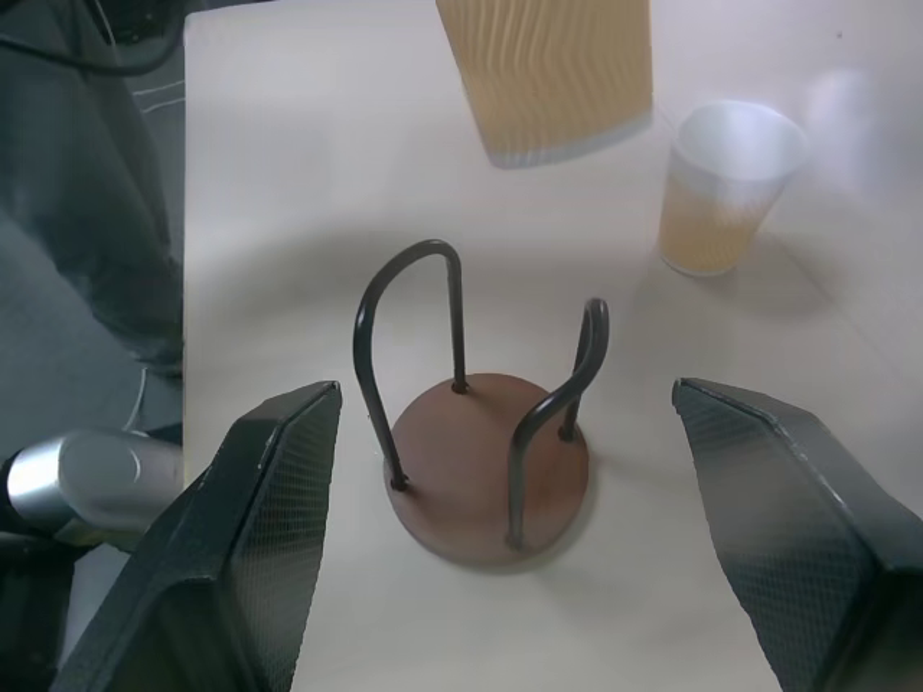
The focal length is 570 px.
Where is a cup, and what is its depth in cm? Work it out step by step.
Location: (736, 154)
Opposite edges: (670, 153), (764, 215)
Span in the image = sqrt((764 - 670)^2 + (215 - 153)^2) = 113 px
True span ≈ 6.4 cm
Depth = focal length * true span / span in the image = 570 * 6.4 / 113 = 32.3 cm
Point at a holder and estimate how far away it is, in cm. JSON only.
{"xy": [469, 438], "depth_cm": 29.0}
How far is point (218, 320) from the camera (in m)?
0.357
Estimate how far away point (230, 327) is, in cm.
35.4
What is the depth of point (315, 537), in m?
0.086
